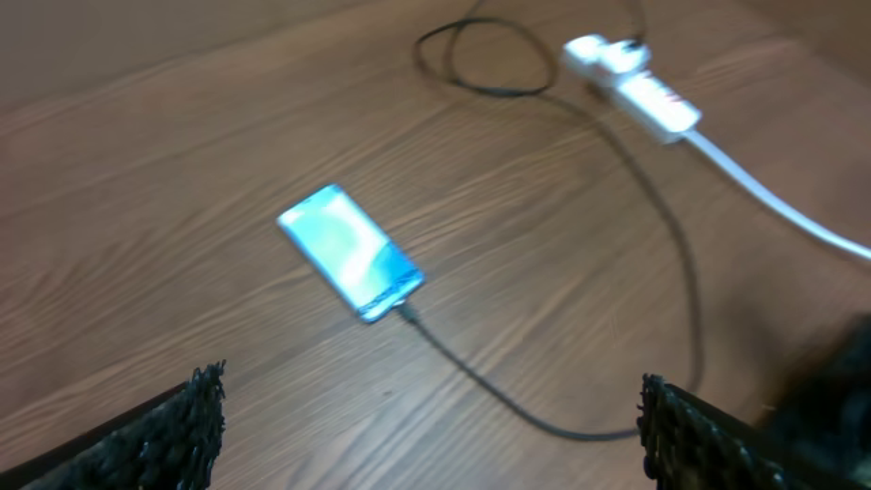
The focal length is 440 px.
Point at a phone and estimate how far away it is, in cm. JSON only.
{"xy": [336, 236], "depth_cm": 46.3}
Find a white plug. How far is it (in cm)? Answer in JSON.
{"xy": [609, 63], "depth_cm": 58.4}
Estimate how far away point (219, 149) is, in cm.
51.8
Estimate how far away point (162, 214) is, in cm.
46.8
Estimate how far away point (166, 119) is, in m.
0.536
